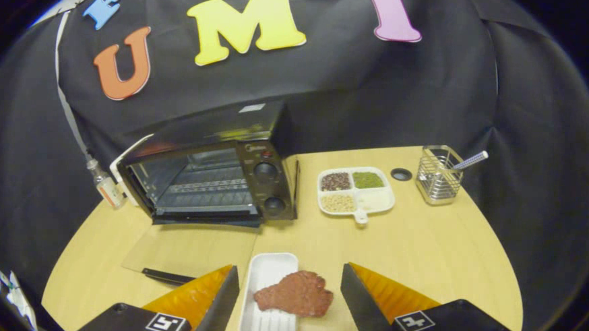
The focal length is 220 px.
Can you see whether the point at (282, 161) or the white divided dish at (355, 193) is farther from the camera? Don't guess: give 'NOT_FOUND' if it isn't shown.
That would be the white divided dish at (355, 193).
how far the small black disc at (400, 174) from the point at (384, 321)
No need to be exact. Don't guess: give 'NOT_FOUND' if it isn't shown.
Straight line: 48cm.
Find a desk. Give the pixel, then the depth in centimeters. Don't guess: give 'NOT_FOUND' if it isn't shown.
(432, 254), 28cm
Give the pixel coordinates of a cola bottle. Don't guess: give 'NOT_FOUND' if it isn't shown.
NOT_FOUND
Where in the image do you see a toaster oven, and how far from the camera (in centimeters)? Don't guess: give 'NOT_FOUND' if it isn't shown.
(213, 174), 52cm
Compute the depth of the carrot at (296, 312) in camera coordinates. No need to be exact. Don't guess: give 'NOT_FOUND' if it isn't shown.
NOT_FOUND
